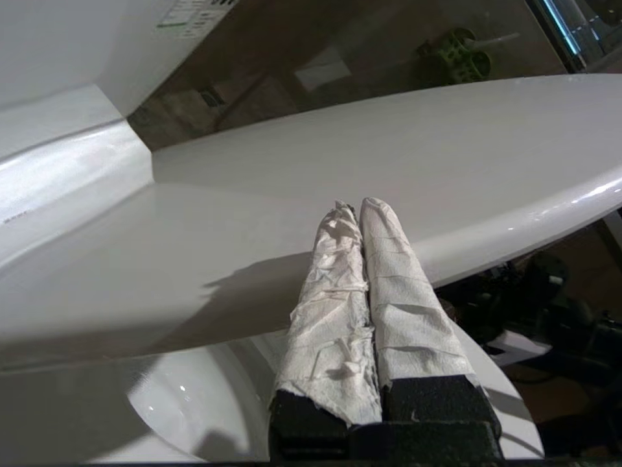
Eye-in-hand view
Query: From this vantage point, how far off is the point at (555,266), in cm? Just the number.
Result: 61.6
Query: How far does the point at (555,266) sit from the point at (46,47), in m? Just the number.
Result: 0.657
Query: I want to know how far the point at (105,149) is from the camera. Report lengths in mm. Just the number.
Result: 475
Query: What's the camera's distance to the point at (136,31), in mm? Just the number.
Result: 341
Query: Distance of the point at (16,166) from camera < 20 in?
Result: yes
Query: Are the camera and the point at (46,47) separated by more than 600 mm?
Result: no
